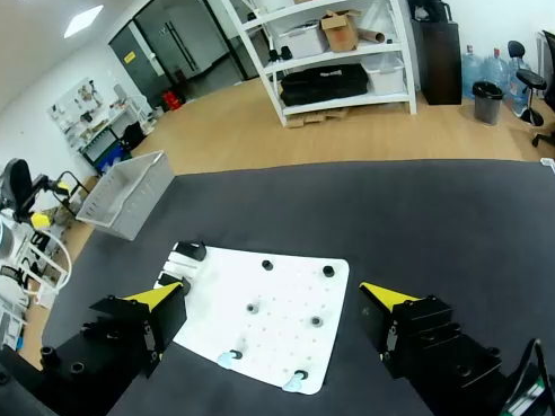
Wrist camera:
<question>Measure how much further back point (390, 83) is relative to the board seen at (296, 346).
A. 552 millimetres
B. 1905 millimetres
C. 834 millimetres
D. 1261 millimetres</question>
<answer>D. 1261 millimetres</answer>
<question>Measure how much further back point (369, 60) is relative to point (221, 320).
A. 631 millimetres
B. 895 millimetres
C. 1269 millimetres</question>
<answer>C. 1269 millimetres</answer>
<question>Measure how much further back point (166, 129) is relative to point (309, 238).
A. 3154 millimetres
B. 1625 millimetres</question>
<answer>A. 3154 millimetres</answer>
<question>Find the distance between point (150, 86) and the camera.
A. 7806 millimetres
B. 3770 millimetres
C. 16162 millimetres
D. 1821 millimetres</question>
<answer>B. 3770 millimetres</answer>
